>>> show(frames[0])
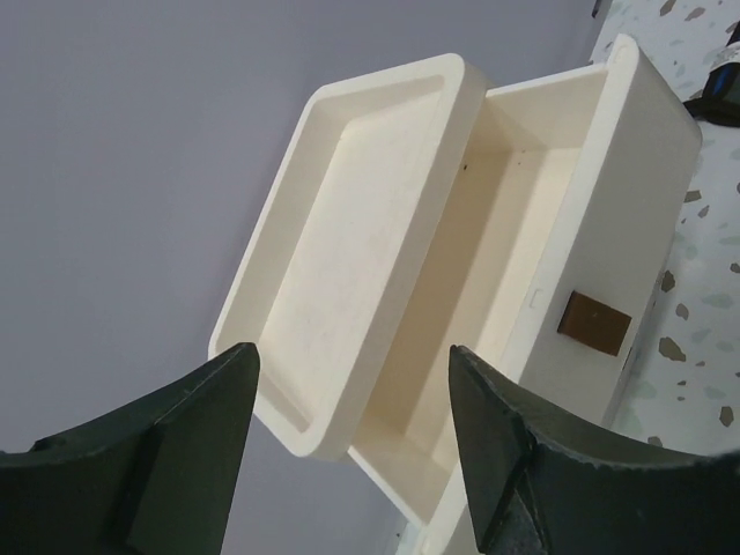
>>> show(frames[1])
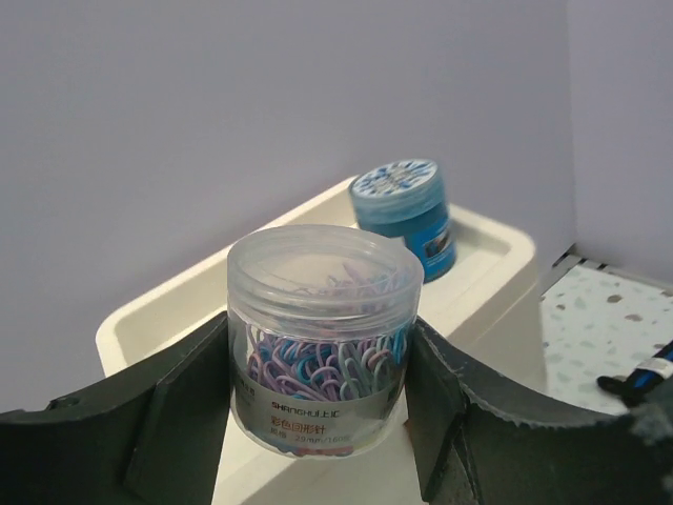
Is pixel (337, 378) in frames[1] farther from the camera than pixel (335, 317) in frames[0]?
no
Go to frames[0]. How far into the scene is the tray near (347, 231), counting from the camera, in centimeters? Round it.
35cm
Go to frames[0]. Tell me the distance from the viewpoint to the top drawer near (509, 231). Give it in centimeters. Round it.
32cm
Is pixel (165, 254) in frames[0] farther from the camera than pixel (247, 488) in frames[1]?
yes
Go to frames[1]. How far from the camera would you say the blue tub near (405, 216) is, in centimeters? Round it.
26cm
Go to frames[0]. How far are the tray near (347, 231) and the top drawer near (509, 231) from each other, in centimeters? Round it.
12cm
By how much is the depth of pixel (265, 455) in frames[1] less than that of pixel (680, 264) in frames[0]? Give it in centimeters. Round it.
18cm
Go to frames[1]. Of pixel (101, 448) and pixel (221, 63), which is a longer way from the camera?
pixel (221, 63)
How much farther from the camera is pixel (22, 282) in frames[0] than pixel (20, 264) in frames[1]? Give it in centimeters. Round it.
7cm
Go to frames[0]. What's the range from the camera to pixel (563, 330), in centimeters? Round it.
20cm
